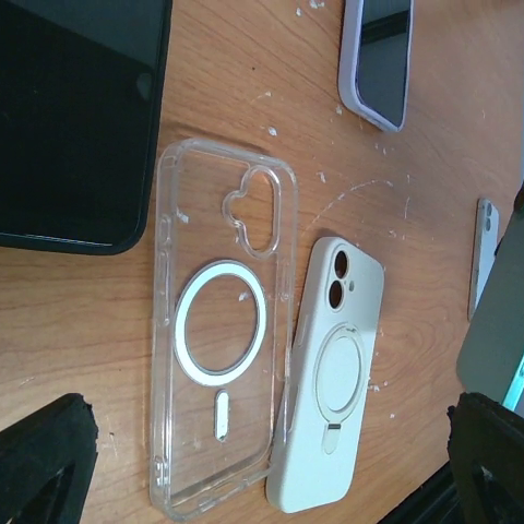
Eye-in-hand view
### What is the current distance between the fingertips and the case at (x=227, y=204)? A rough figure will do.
116 millimeters.

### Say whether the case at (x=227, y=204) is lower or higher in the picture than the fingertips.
Higher.

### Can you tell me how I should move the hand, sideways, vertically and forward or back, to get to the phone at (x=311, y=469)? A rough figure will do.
22 millimeters right, then 127 millimeters down, then 91 millimeters forward.

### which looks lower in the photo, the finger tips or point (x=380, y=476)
Point (x=380, y=476).

